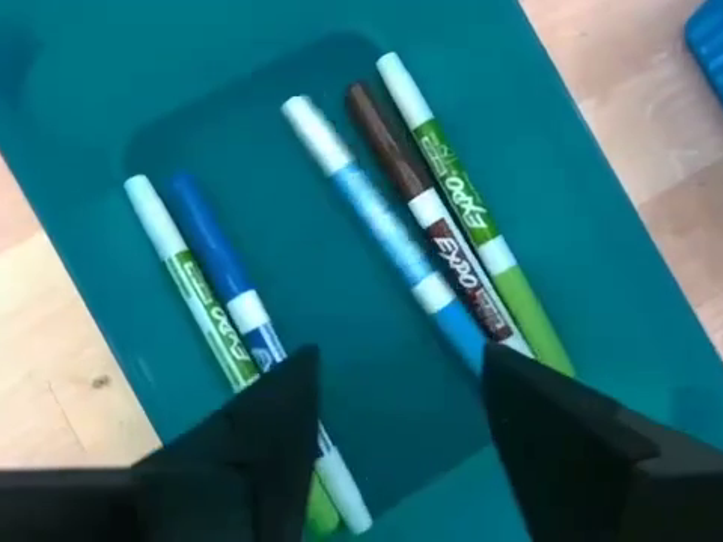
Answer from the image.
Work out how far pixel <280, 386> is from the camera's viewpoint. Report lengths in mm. Approx. 83 millimetres.
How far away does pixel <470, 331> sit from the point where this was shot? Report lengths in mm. Approx. 184 millimetres.
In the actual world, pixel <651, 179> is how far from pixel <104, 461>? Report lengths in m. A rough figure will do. Approx. 0.24 metres.
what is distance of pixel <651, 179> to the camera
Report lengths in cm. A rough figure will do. Approx. 21 centimetres.
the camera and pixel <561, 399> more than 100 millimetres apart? No.
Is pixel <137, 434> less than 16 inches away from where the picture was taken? Yes.
